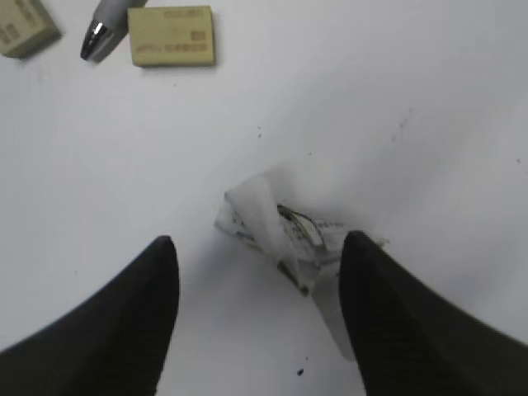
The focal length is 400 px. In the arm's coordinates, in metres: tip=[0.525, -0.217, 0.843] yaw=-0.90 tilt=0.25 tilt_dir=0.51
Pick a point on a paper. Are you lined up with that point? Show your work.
Paper: at (285, 231)
Where the gripper would land: (256, 236)
Gap right in the picture ≈ 0.010 m
Gap up in the picture ≈ 0.002 m
Picture right, in the arm's axes = (cos(yaw), sin(yaw)) = (cos(-0.90), sin(-0.90)) = (0.622, -0.783)
Picture up, in the arm's axes = (-sin(yaw), cos(yaw)) = (0.783, 0.622)
Move = gap right · picture right + gap up · picture up = 0.010 · (0.622, -0.783) + 0.002 · (0.783, 0.622) = (0.008, -0.007) m
Goal = tip + move = (0.525, -0.217) + (0.008, -0.007) = (0.533, -0.224) m
Distance to move = √(0.008² + (-0.007)²) = 0.011 m
Lined up (within 0.02 m)? 0.011 < 0.02, so yes
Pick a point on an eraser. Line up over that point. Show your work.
Eraser: at (172, 35)
Where the gripper would land: (256, 236)
Gap right in the picture ≈ -0.031 m
Gap up in the picture ≈ 0.074 m
Picture right, in the arm's axes = (cos(yaw), sin(yaw)) = (cos(-0.90), sin(-0.90)) = (0.622, -0.783)
Picture up, in the arm's axes = (-sin(yaw), cos(yaw)) = (0.783, 0.622)
Move = gap right · picture right + gap up · picture up = -0.031 · (0.622, -0.783) + 0.074 · (0.783, 0.622) = (0.039, 0.070) m
Goal = tip + move = (0.525, -0.217) + (0.039, 0.070) = (0.564, -0.147) m
Distance to move = √(0.039² + 0.070²) = 0.080 m
Lined up already (within 0.02 m)? 0.080 ≥ 0.02, so no
